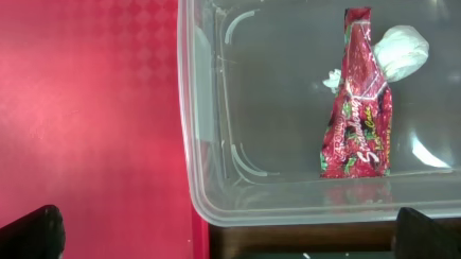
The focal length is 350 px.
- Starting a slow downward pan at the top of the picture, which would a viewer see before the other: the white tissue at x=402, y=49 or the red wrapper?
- the white tissue
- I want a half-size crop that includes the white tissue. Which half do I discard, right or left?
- left
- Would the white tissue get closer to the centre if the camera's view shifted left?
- no
